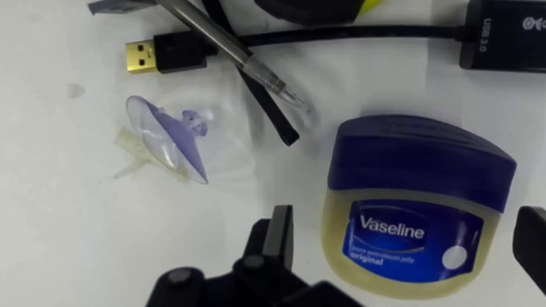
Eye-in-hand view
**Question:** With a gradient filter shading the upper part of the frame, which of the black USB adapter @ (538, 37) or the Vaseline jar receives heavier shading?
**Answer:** the black USB adapter

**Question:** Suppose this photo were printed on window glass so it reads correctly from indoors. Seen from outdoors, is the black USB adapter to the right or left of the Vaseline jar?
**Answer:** left

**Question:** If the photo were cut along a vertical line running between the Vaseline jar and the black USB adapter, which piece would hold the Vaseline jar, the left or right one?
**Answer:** left

